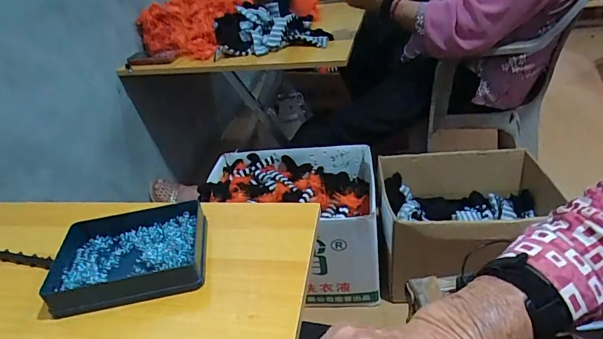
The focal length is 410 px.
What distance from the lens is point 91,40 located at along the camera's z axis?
0.950 meters

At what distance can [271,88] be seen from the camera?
4.356 ft

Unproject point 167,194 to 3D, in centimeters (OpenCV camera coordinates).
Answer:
(-40.0, 7.6, 122.9)

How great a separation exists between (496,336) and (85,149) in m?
0.936

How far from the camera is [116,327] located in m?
0.377

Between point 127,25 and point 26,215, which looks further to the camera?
point 127,25

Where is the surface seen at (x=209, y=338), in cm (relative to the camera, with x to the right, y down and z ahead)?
(-8.0, 14.5, 35.4)

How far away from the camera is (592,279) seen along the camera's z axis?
291 millimetres

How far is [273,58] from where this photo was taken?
1.007 metres

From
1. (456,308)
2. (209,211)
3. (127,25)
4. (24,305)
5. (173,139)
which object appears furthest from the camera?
(173,139)

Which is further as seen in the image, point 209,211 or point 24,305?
point 209,211

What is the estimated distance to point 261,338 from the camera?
35.0 cm

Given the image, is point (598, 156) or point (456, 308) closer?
point (456, 308)

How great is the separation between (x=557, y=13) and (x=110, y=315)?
978 millimetres

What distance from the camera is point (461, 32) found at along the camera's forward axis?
85.1cm

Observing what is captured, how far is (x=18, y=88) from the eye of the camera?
2.500 feet

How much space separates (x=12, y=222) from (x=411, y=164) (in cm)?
82.9

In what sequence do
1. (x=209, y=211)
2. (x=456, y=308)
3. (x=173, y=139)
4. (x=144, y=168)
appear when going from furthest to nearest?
(x=173, y=139) > (x=144, y=168) > (x=209, y=211) > (x=456, y=308)

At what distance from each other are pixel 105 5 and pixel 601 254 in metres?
1.039

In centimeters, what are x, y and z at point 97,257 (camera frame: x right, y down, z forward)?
(-22.2, 9.6, 44.8)

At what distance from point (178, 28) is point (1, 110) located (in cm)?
48.7

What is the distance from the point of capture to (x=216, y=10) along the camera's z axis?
1110 millimetres
